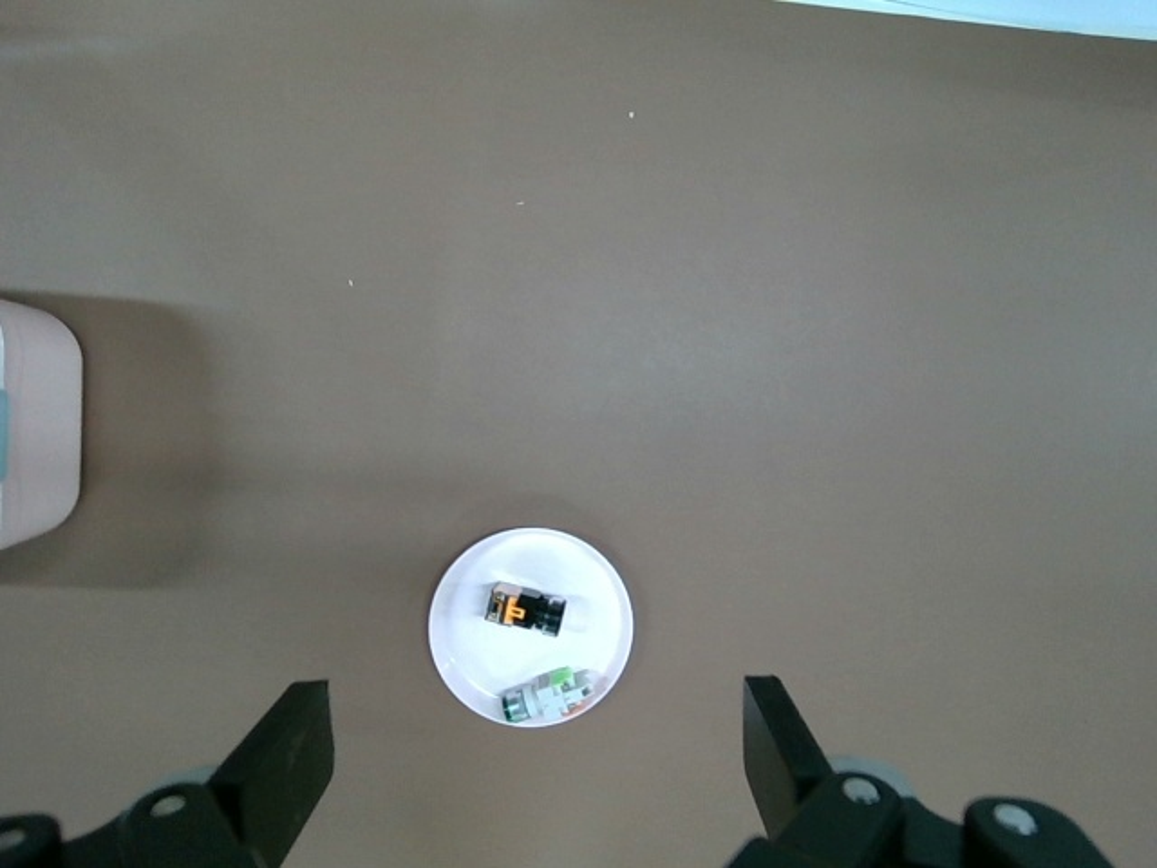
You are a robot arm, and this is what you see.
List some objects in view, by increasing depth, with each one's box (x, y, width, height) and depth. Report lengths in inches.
1. white plastic container: [0, 300, 81, 248], 21.2 in
2. black and orange battery: [484, 582, 82, 55], 24.1 in
3. white round plate: [428, 528, 205, 201], 25.5 in

